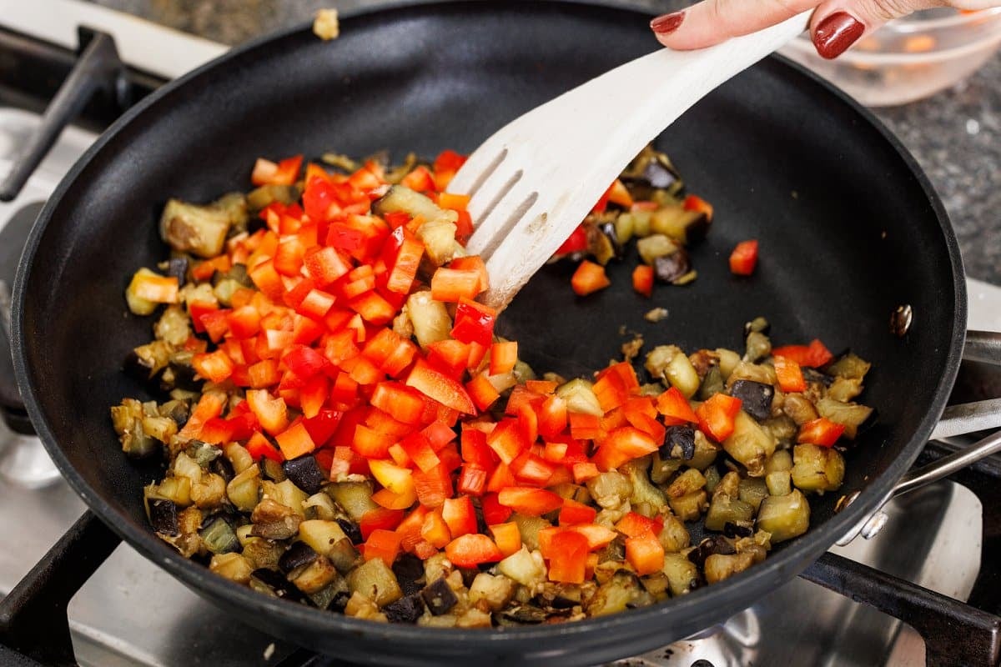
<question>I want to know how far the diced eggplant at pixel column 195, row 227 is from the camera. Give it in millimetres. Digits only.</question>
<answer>470</answer>
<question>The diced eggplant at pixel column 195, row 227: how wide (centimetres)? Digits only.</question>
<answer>1.6</answer>
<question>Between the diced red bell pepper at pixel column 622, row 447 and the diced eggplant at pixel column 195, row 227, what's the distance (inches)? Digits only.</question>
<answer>6.4</answer>
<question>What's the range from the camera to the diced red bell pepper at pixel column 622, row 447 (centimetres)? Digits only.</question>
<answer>41.6</answer>
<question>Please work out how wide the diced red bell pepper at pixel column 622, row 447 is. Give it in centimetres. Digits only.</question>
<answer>1.0</answer>
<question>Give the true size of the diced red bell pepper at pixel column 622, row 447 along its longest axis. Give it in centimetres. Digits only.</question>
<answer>1.8</answer>
